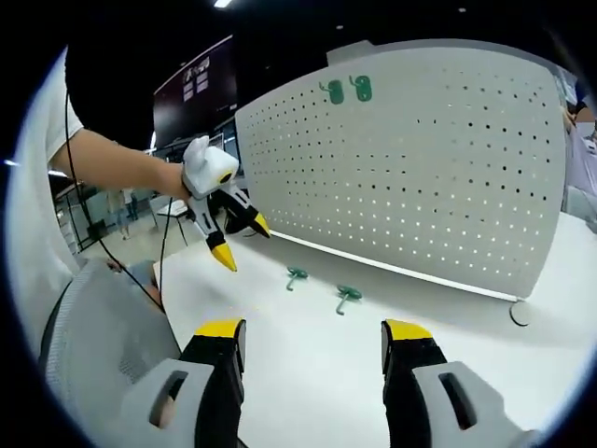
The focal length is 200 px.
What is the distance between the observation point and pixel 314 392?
0.527 feet

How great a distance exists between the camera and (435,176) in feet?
0.754

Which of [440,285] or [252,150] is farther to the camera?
[252,150]

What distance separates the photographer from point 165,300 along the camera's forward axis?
321 mm

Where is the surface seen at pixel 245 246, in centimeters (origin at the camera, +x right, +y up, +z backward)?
(-17.2, -4.6, -51.1)

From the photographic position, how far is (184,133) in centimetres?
67.9

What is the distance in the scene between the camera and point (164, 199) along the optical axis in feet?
10.440

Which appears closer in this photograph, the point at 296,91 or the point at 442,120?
the point at 442,120

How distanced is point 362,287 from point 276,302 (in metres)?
0.146

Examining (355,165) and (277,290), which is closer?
(355,165)

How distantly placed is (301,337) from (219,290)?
0.201 meters

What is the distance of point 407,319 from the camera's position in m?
0.233

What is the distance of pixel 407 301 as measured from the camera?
26.5cm

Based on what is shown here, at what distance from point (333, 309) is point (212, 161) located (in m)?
0.278

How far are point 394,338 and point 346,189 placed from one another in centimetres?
28.8

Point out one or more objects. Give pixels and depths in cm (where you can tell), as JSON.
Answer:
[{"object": "small dark ring", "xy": [517, 313]}, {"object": "white pegboard", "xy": [420, 177], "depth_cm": 24.6}]

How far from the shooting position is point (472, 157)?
18.0cm

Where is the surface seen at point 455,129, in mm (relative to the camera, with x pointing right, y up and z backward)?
(191, 132, -181)
